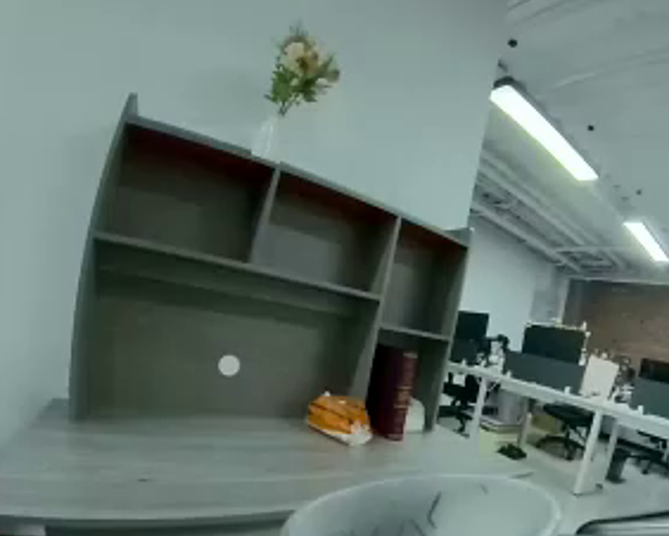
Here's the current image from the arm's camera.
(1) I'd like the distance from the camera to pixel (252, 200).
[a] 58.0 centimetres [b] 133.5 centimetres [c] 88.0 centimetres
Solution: c
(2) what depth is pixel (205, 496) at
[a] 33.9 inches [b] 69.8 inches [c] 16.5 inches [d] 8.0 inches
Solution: c
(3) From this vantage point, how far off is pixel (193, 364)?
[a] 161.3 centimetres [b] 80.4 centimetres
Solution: b
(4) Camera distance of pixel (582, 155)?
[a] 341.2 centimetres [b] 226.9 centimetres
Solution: b
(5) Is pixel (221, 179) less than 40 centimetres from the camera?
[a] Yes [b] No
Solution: b
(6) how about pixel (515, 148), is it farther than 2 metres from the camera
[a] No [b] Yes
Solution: b
